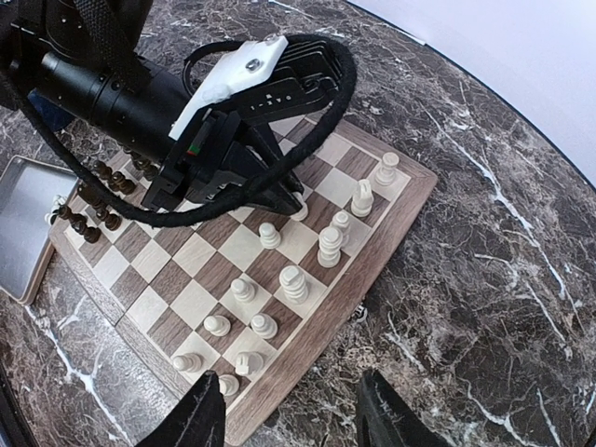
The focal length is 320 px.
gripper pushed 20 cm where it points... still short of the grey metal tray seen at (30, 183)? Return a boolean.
true
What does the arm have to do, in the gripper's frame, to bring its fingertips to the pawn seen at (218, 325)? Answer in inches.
left 2.1, down 3.1 and forward 4.3
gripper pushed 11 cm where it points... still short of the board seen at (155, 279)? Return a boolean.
true
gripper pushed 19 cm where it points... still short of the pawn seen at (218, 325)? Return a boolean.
false
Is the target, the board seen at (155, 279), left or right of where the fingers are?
left
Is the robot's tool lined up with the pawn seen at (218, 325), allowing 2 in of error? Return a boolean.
false
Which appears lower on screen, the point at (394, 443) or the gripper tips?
the point at (394, 443)
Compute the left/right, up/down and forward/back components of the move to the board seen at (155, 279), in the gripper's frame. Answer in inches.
left 4.5, down 2.5 and forward 5.7
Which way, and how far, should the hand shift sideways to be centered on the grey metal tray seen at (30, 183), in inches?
left 13.9
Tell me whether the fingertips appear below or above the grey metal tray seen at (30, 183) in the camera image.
below
